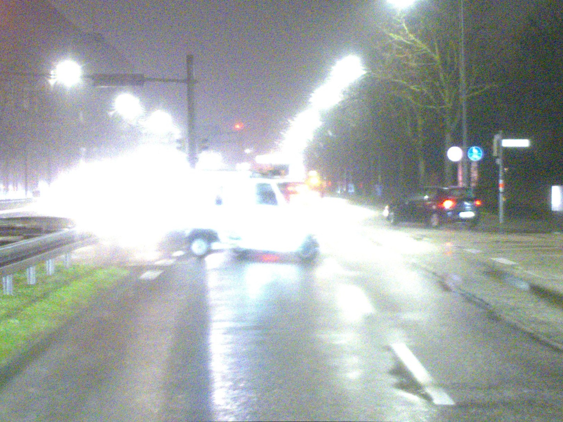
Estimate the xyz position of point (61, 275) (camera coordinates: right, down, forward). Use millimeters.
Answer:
(-2967, 860, 16229)

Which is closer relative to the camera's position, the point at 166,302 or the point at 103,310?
the point at 103,310

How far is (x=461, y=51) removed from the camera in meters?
58.0

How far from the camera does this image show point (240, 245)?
79.0 ft

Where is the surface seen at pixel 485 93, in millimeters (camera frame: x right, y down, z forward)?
(9459, -5401, 55778)

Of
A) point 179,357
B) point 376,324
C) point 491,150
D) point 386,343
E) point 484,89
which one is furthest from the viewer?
point 484,89

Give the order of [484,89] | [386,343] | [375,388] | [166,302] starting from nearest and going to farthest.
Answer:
[375,388]
[386,343]
[166,302]
[484,89]

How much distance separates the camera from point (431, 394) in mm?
8999

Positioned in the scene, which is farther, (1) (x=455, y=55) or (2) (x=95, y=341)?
(1) (x=455, y=55)

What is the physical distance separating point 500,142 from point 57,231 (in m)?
38.6

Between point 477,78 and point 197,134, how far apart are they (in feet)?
56.5

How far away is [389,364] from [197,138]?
35.4m

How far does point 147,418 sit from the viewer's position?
7982 millimetres

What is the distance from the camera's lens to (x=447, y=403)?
28.4 ft

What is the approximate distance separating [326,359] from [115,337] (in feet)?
8.83

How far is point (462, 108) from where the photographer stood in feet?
173

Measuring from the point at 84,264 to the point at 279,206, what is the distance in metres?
5.55

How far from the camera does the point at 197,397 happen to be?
8768 millimetres

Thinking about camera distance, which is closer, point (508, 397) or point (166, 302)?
point (508, 397)

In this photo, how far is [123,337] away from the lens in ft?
40.0

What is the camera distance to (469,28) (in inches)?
2194

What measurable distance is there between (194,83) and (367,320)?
32.8m

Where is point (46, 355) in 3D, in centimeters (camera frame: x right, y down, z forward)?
(-201, 122, 1031)
